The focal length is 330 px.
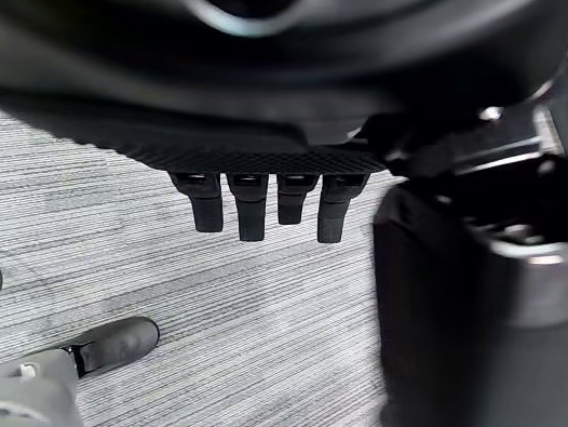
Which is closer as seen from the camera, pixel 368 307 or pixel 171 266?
pixel 171 266

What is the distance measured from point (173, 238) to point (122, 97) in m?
0.585

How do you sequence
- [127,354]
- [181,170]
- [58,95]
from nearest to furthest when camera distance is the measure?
[58,95] < [181,170] < [127,354]

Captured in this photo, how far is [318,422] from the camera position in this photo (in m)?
0.688

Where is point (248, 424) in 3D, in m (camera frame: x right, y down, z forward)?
(-0.065, 0.397, 0.630)

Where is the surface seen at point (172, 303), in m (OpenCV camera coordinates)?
(-0.199, 0.161, 0.601)

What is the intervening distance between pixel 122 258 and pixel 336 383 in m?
0.508

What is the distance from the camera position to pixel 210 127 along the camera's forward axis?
0.212 feet

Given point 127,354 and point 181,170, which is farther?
point 127,354

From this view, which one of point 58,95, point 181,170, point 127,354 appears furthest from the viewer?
point 127,354

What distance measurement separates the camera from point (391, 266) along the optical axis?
73 millimetres

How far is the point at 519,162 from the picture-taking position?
0.059 m

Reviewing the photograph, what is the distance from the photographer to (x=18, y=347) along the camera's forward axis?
52.8 centimetres

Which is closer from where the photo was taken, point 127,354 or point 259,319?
point 127,354

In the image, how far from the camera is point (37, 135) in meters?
0.581

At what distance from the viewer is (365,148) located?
0.076m

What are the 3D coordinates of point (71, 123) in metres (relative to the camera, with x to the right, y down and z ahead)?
(-0.040, -0.017, 0.065)

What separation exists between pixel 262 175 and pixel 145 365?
56.7cm

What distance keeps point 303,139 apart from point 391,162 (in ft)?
0.065

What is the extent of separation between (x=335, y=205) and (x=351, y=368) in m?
0.686

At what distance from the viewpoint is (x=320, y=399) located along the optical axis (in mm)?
697

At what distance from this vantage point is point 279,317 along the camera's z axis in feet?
2.228

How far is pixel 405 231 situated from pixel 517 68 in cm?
3.4
